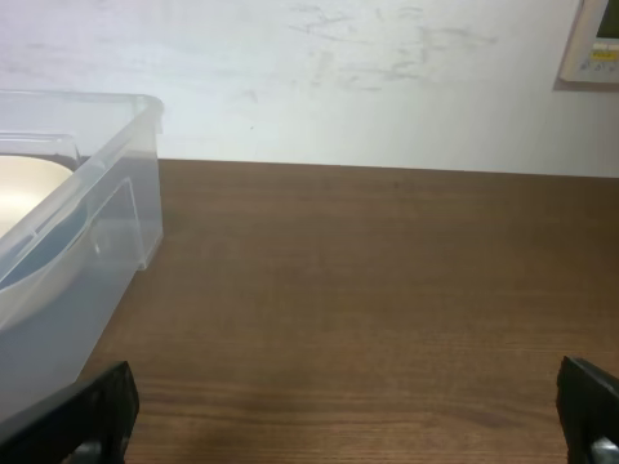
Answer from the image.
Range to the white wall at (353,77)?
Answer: ~56.3 cm
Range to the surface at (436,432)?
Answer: ~26.5 cm
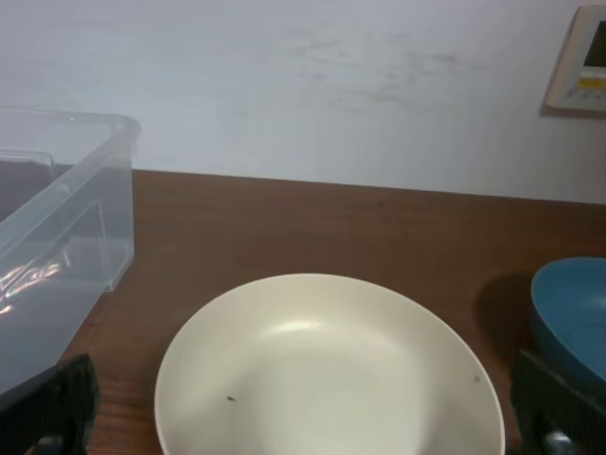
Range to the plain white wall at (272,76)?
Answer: ~56.0 cm
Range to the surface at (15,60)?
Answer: ~54.4 cm
